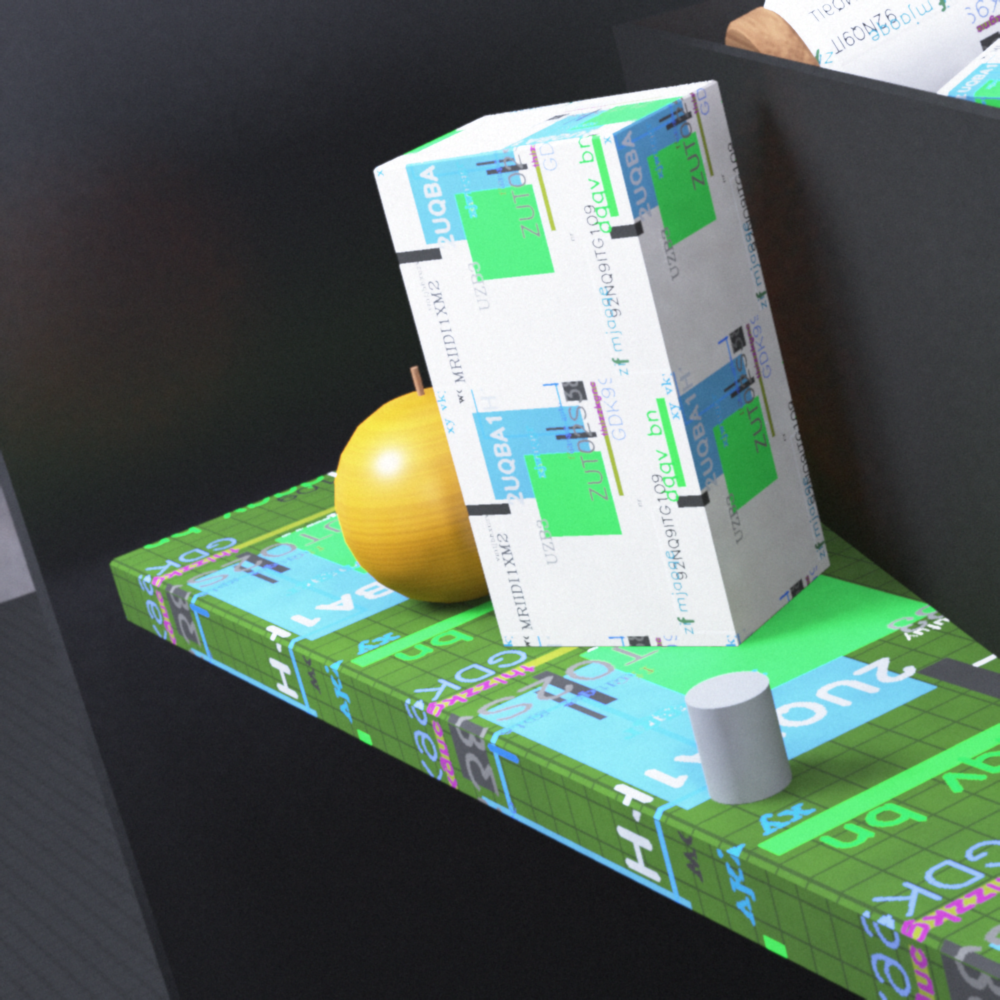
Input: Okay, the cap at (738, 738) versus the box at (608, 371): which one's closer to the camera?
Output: the cap
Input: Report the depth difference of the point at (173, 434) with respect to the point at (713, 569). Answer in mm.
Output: ~382 mm
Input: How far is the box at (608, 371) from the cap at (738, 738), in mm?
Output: ~150 mm
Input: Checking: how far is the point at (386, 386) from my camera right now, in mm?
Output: ~1225 mm
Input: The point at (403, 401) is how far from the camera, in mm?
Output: ~901 mm
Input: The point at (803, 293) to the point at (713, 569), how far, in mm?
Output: ~100 mm
